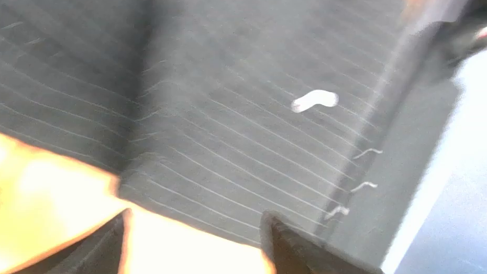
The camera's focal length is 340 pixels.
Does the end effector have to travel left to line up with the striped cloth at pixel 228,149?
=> nope
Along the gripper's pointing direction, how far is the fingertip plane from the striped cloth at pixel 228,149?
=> 12.6 centimetres
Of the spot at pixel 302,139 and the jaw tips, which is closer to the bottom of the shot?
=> the jaw tips
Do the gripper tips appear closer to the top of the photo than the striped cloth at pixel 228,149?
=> nope
